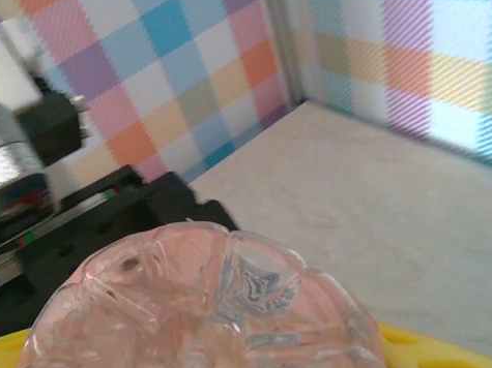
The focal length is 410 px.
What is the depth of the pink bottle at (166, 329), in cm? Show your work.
Physical span ≈ 6.0 cm
Edge pixels: (32, 329), (377, 329)
Span in the image = 377 - 32 = 345 px
Depth = focal length × physical span / span in the image = 410 × 6.0 / 345 = 7.1 cm
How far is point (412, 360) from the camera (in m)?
0.070
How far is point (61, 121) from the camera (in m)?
0.105
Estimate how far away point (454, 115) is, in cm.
67.4
